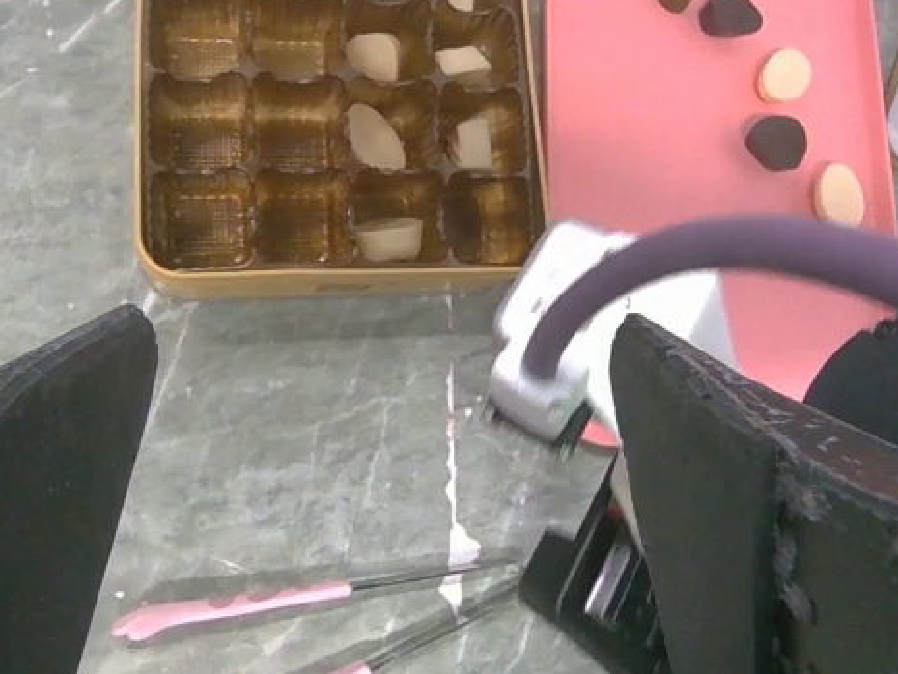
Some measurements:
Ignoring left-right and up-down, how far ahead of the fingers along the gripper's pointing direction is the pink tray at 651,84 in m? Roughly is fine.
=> 0.29
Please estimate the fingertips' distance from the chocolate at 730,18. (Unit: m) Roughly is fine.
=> 0.41
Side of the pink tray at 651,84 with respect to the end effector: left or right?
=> right
